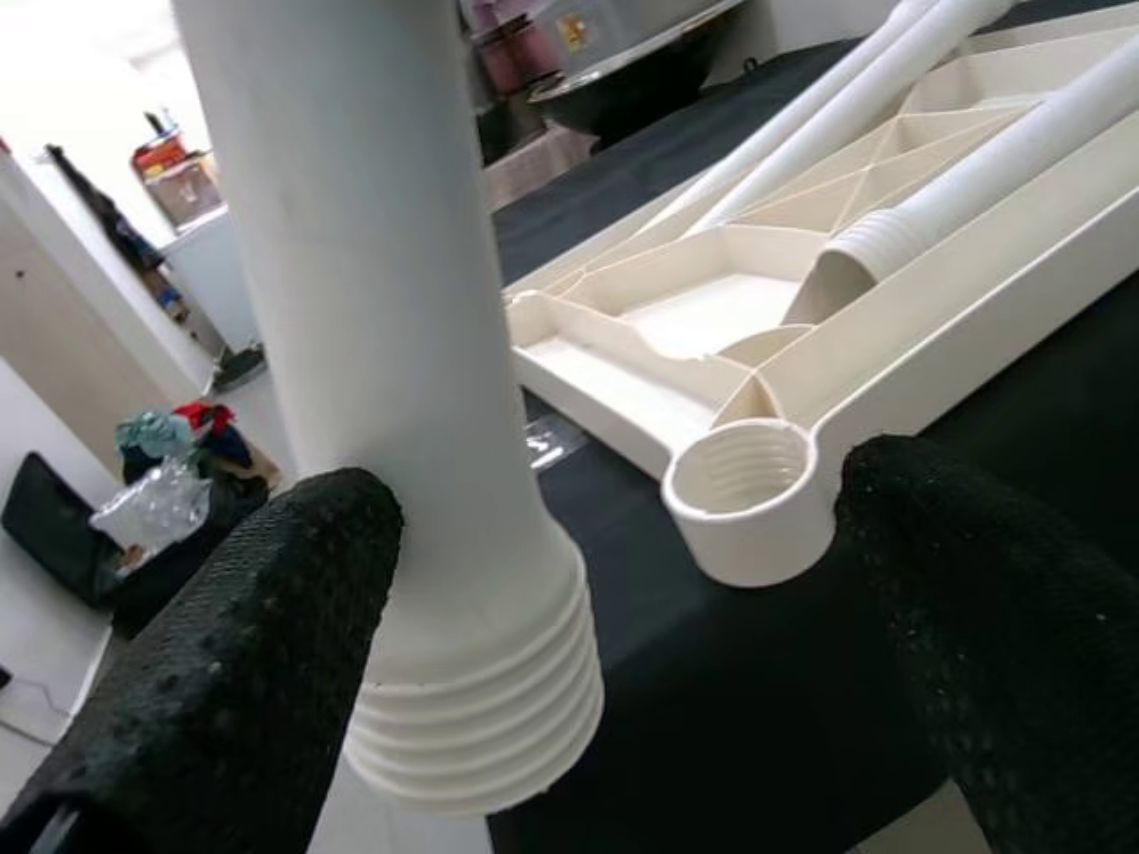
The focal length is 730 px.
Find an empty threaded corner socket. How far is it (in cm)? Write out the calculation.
Position in the image: (737, 486)
Endpoints: (719, 430), (793, 578)
Size in pixels = √((793 − 719)² + (578 − 430)²) = 165 px
Real size ≈ 5.5 cm
Depth = focal length × real size ÷ size in pixels = 730 × 5.5 ÷ 165 = 24.3 cm
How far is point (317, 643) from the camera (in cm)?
7.4
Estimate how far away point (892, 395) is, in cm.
24.5
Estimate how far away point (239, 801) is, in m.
0.060
